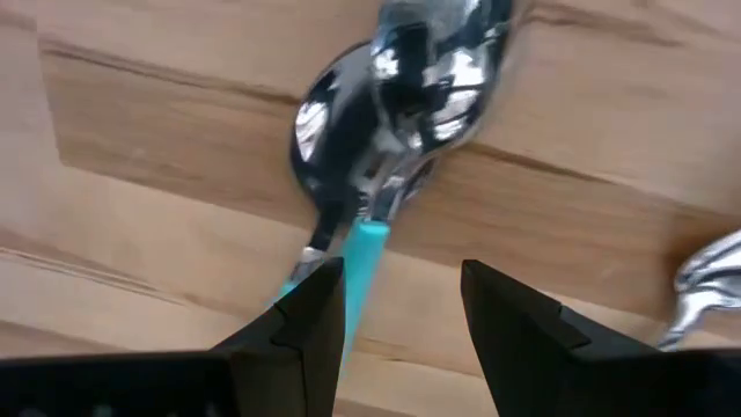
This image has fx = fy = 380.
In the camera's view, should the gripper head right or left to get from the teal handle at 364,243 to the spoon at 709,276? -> right
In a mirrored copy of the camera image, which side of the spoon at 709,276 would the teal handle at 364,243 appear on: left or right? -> right
